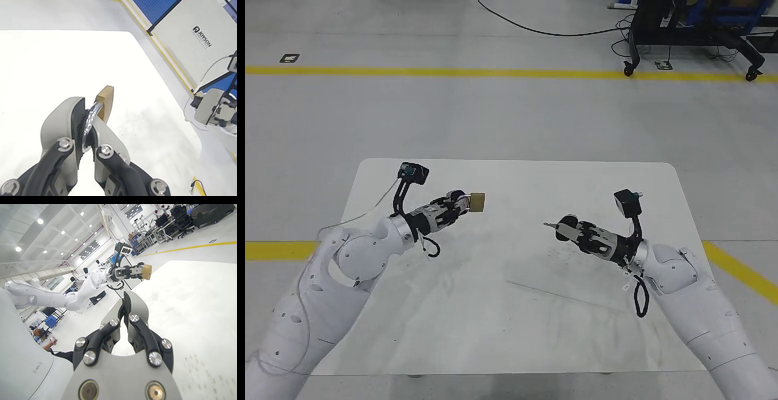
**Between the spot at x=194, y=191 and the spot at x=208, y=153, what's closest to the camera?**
spot at x=194, y=191

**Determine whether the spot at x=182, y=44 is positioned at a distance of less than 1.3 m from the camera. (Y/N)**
N

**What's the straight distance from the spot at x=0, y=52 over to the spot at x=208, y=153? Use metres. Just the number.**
2.73

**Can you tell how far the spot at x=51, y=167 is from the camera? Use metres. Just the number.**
0.07

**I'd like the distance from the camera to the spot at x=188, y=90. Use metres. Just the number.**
2.98

